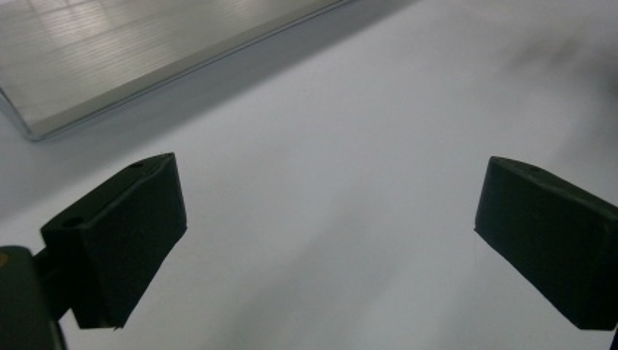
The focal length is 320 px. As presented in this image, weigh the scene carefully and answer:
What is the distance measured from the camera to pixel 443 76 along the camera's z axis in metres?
0.267

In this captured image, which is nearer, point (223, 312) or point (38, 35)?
point (223, 312)

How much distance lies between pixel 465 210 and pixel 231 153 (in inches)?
5.80

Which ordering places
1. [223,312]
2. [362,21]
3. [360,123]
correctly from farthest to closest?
1. [362,21]
2. [360,123]
3. [223,312]

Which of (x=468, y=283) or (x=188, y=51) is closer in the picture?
(x=468, y=283)

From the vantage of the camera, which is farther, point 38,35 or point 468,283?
point 38,35

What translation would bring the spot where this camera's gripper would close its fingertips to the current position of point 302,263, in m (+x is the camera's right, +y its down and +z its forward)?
(-0.013, 0.043, 0.050)

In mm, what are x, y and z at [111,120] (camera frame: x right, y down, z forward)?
(-132, -37, 209)

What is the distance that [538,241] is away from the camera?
0.211 ft

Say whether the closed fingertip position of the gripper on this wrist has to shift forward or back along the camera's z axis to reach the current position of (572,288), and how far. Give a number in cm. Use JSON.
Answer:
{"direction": "back", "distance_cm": 5.4}

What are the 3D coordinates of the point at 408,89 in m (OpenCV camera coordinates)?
(0.080, -0.069, 0.253)

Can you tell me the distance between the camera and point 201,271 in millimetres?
155

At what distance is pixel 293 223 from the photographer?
17.4 centimetres

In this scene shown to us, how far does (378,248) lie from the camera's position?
16.9cm

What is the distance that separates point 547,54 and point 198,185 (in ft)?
1.104

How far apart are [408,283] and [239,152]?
124mm

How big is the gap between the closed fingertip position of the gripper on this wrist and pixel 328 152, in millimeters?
97

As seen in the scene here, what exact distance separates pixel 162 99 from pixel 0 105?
0.313 feet

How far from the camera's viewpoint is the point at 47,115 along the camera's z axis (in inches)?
7.40

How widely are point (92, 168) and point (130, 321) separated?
0.096 m

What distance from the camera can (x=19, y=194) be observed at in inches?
6.78

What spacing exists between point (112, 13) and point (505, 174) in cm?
30.6

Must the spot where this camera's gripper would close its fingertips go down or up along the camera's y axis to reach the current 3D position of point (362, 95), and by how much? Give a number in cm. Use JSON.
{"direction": "up", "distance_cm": 6.3}

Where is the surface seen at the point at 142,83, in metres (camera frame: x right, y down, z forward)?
(-0.116, -0.063, 0.218)

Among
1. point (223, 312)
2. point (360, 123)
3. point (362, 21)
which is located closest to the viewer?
point (223, 312)

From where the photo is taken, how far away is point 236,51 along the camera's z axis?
0.867ft

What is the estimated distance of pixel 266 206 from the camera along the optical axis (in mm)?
180
